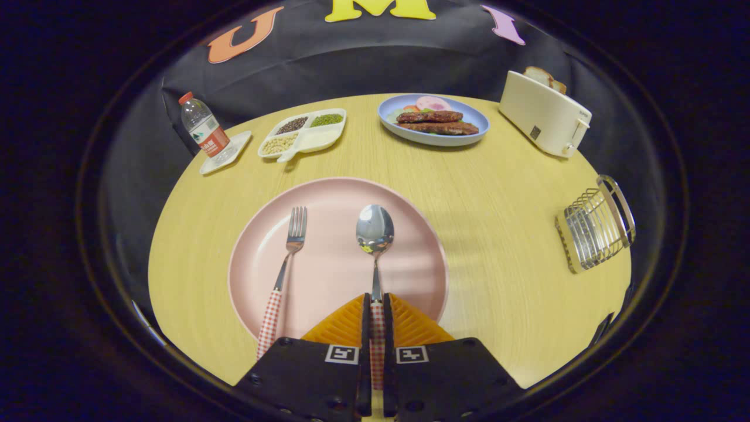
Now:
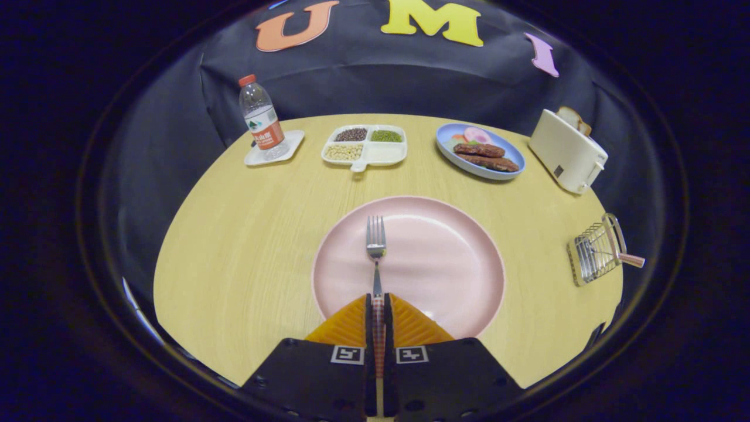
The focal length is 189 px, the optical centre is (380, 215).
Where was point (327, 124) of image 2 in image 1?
[275, 120]
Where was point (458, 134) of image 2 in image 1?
[409, 105]
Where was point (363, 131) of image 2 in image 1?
[304, 119]
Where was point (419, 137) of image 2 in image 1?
[364, 114]
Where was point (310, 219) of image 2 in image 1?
[243, 217]
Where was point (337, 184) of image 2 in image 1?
[271, 177]
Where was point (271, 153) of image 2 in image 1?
[220, 158]
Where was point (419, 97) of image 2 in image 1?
[371, 76]
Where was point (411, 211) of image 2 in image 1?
[332, 195]
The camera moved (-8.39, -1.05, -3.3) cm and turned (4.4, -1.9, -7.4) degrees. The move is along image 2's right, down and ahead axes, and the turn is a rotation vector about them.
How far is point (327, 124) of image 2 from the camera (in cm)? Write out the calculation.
Same point in image 1: (275, 120)
Lens distortion: too large to triangulate
Depth ~ 45.7 cm
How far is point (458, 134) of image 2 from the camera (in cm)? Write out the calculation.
Same point in image 1: (409, 105)
Lens distortion: too large to triangulate
Depth ~ 39.5 cm
